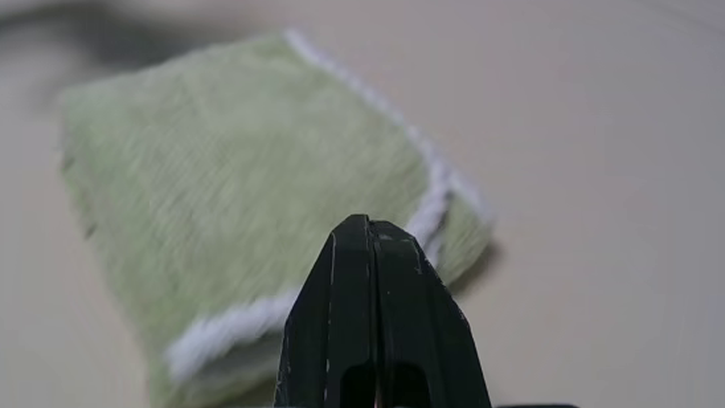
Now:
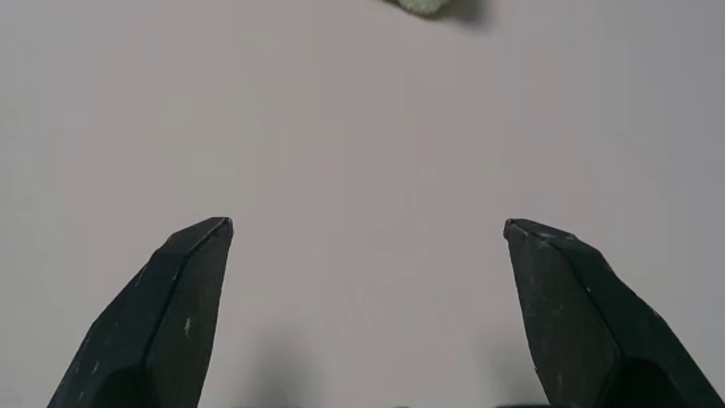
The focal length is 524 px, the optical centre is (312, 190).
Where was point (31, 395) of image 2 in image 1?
out of view
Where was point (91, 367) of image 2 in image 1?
on the gripper
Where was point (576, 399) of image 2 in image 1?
on the gripper
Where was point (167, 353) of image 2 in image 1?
on the gripper
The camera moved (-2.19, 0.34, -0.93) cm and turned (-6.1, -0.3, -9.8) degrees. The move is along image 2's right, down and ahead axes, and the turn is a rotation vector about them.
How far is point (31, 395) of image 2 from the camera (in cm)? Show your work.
In image 1: out of view, so can't triangulate
Depth by eye ≈ 13.2 cm
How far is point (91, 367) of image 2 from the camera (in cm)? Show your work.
In image 1: it moves with the camera, so can't triangulate
Depth by eye ≈ 7.2 cm
